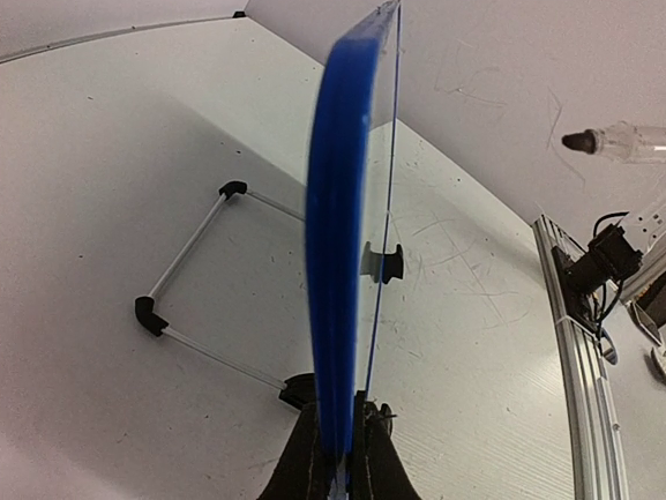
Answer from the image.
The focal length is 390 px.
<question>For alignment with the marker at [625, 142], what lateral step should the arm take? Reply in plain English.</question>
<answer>It's 5.2 centimeters right.</answer>
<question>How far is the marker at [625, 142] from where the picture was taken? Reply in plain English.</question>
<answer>The marker at [625, 142] sits about 5.9 centimeters away.</answer>
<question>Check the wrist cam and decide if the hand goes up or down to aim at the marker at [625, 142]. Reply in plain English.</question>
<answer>The gripper should go up.</answer>
